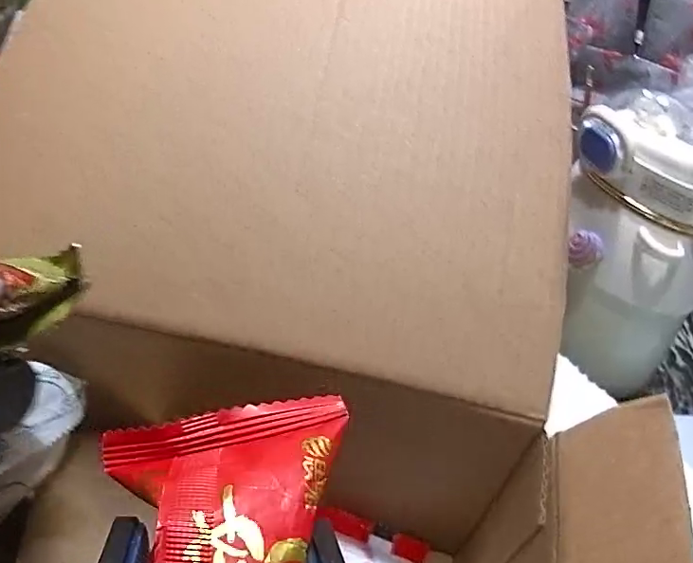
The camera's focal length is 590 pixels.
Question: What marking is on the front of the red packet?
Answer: It has gold lettering printed on it.

Question: Depth estimate for the box at pixel (282, 111), please. [millimeters] No need to be exact.
Answer: about 191 mm

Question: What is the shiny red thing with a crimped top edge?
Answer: A sealed snack packet

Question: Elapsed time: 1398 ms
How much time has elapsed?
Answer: 1398 ms

Question: Quick one: the spot at pixel (74, 532) or the white jug at pixel (642, 244), which is farther out from the camera?
Answer: the white jug at pixel (642, 244)

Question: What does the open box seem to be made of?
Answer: It seems to be made of brown corrugated cardboard.

